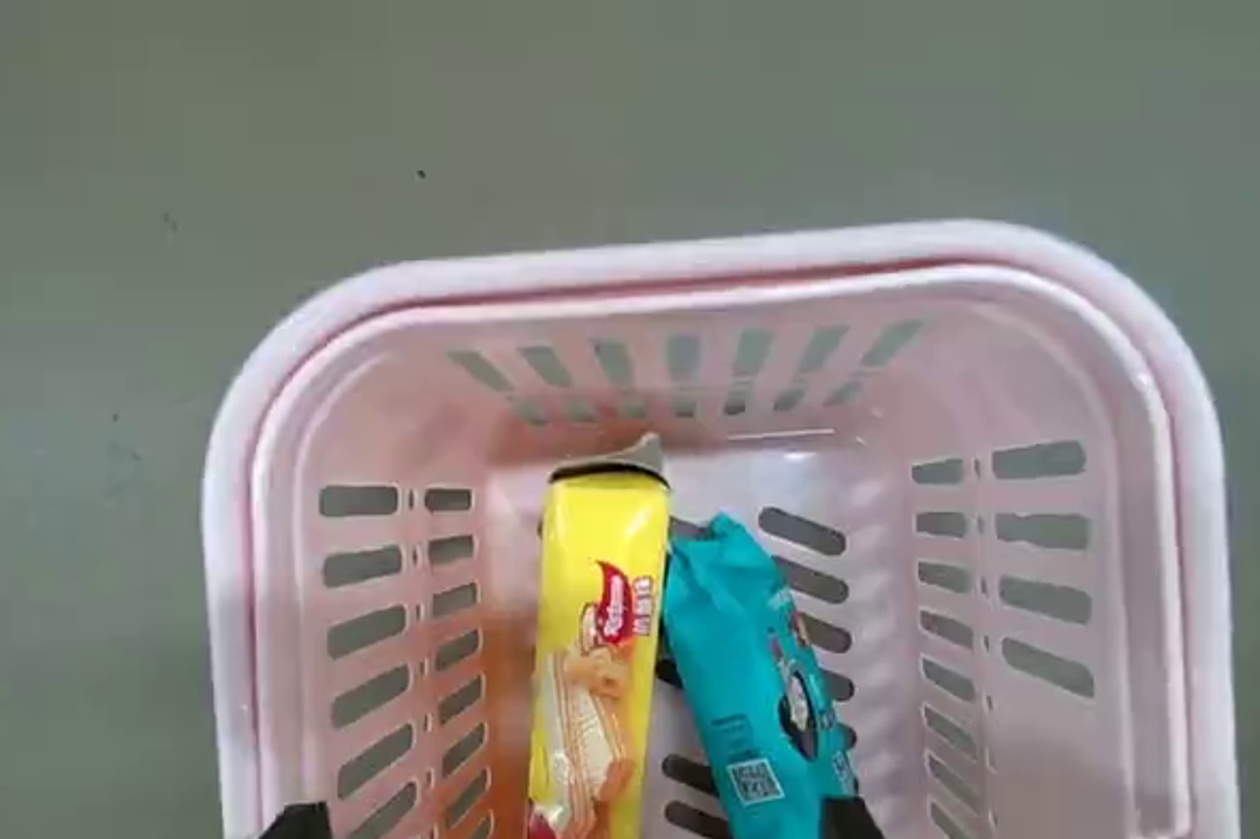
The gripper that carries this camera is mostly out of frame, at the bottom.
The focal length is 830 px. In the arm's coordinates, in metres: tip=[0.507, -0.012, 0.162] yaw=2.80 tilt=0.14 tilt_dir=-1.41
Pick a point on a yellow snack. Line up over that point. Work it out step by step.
Yellow snack: at (586, 737)
Going straight down, the gripper lands at: (612, 725)
Offset right in the image ≈ -0.007 m
Offset up in the image ≈ -0.004 m
Image right, in the arm's axes = (cos(yaw), sin(yaw)) = (cos(2.80), sin(2.80)) = (-0.942, 0.335)
Image up, in the arm's axes = (-sin(yaw), cos(yaw)) = (-0.335, -0.942)
Move = offset right * image right + offset up * image up = -0.007 * (-0.942, 0.335) + (-0.004) * (-0.335, -0.942) = (0.008, 0.001) m
New position = tip + move = (0.507, -0.012) + (0.008, 0.001) = (0.515, -0.011) m
Distance to move = sqrt(0.008^2 + 0.001^2) = 0.008 m
Lined up to begin with (within 0.02 m)? 0.008 < 0.02, so yes
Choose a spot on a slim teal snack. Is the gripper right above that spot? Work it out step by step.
Slim teal snack: at (767, 714)
Going straight down, the gripper lands at: (612, 725)
Offset right in the image ≈ 0.044 m
Offset up in the image ≈ -0.009 m
Image right, in the arm's axes = (cos(yaw), sin(yaw)) = (cos(2.80), sin(2.80)) = (-0.942, 0.335)
Image up, in the arm's axes = (-sin(yaw), cos(yaw)) = (-0.335, -0.942)
Move = offset right * image right + offset up * image up = 0.044 * (-0.942, 0.335) + (-0.009) * (-0.335, -0.942) = (-0.038, 0.023) m
New position = tip + move = (0.507, -0.012) + (-0.038, 0.023) = (0.469, 0.011) m
Distance to move = sqrt((-0.038)^2 + 0.023^2) = 0.044 m
Lined up (within 0.02 m)? 0.044 >= 0.02, so no
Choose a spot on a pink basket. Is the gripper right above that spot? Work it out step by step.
Pink basket: at (697, 257)
Going straight down, the gripper lands at: (612, 725)
Offset right in the image ≈ 0.022 m
Offset up in the image ≈ 0.105 m
Image right, in the arm's axes = (cos(yaw), sin(yaw)) = (cos(2.80), sin(2.80)) = (-0.942, 0.335)
Image up, in the arm's axes = (-sin(yaw), cos(yaw)) = (-0.335, -0.942)
Move = offset right * image right + offset up * image up = 0.022 * (-0.942, 0.335) + 0.105 * (-0.335, -0.942) = (-0.056, -0.092) m
New position = tip + move = (0.507, -0.012) + (-0.056, -0.092) = (0.451, -0.104) m
Distance to move = sqrt((-0.056)^2 + (-0.092)^2) = 0.108 m
Lined up (within 0.02 m)? 0.108 >= 0.02, so no
